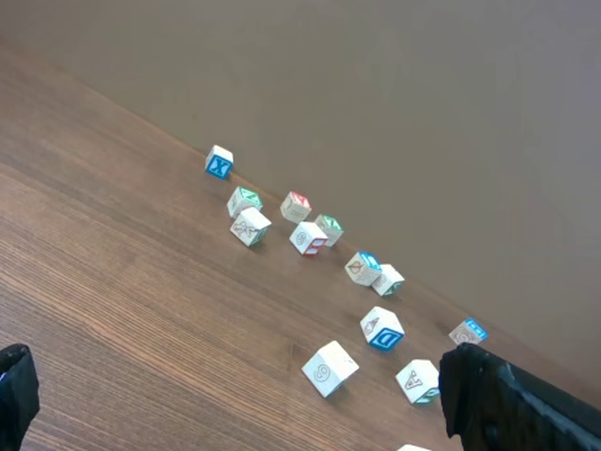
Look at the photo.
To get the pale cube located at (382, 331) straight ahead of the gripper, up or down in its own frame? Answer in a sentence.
It's down in the gripper's frame.
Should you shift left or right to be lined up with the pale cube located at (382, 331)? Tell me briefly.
Right, I think.
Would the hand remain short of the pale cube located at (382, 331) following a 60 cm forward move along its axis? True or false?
false
